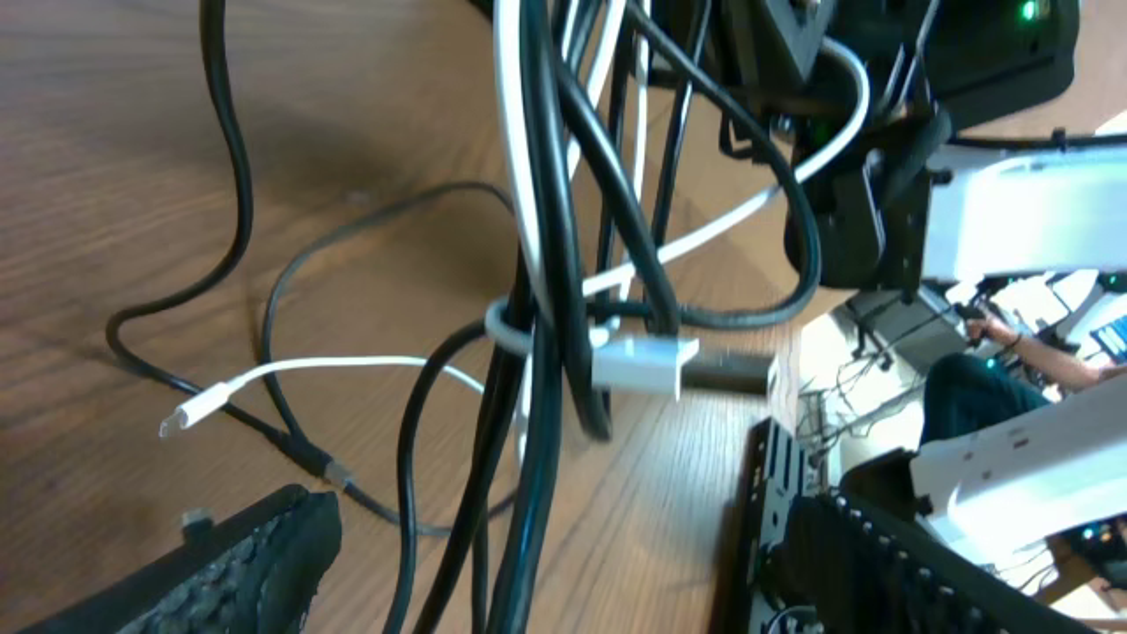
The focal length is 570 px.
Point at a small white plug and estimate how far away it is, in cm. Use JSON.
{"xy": [201, 402], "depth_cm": 28.8}
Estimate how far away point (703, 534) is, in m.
0.48
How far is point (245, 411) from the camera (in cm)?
30.6
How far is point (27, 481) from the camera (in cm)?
23.5
